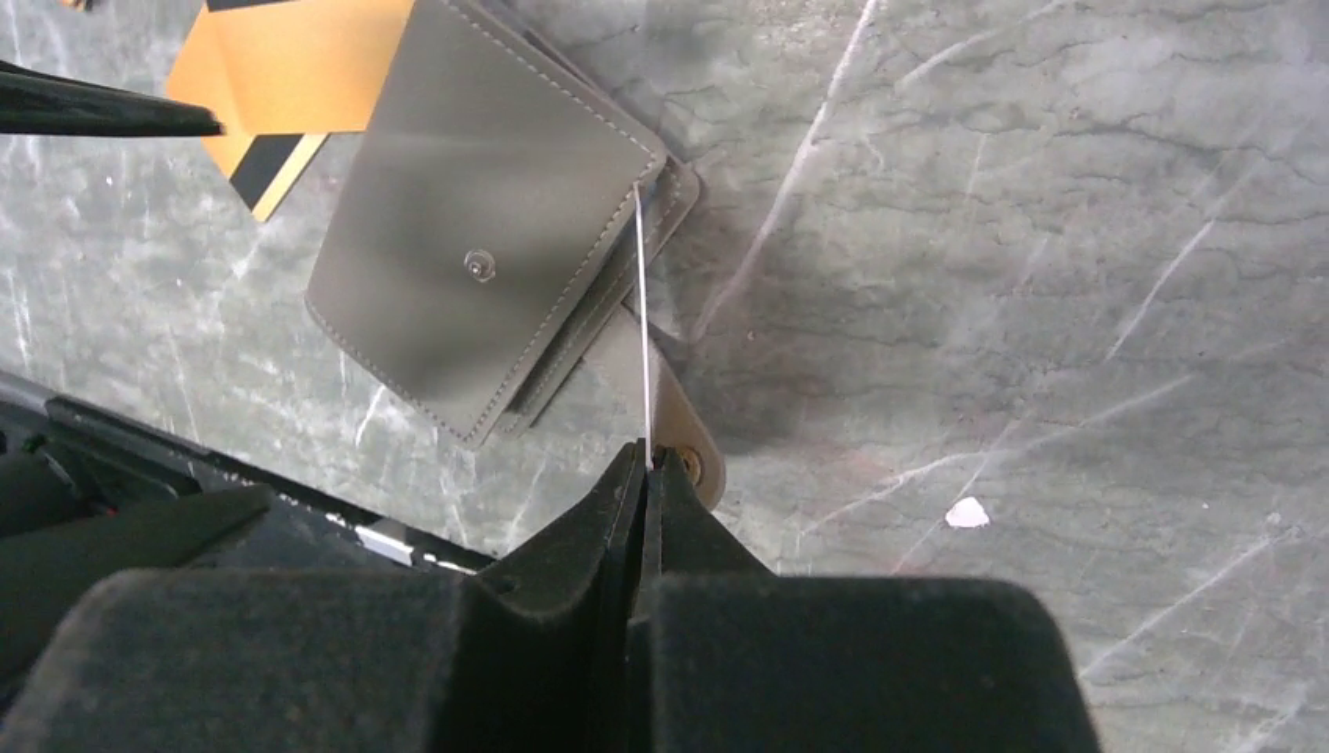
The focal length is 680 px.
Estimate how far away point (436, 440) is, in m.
0.240
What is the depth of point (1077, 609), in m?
0.165
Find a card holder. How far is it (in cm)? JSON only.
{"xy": [505, 157], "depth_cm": 16.2}
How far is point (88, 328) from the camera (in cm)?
31.1
